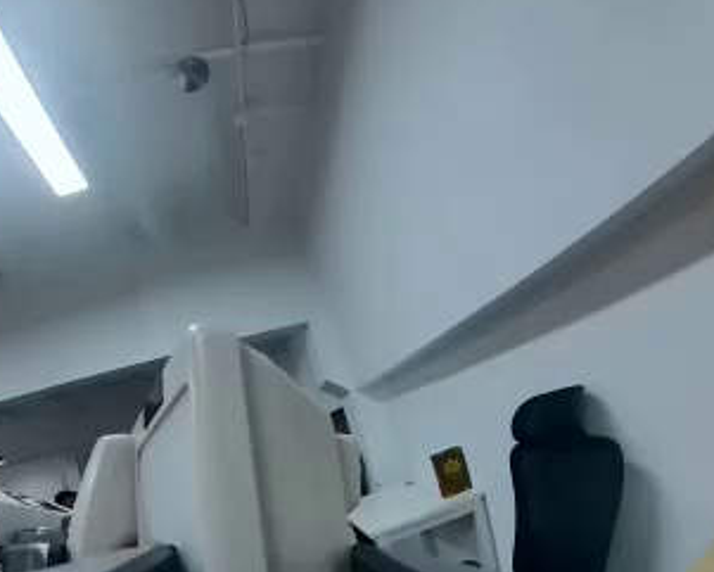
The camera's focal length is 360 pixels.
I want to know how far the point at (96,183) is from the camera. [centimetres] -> About 245 cm from the camera.
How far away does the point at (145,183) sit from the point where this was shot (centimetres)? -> Its depth is about 263 cm.
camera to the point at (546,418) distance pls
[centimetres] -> Roughly 111 cm.
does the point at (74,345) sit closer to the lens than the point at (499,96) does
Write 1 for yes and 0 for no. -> 0
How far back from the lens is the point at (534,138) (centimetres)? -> About 94 cm.
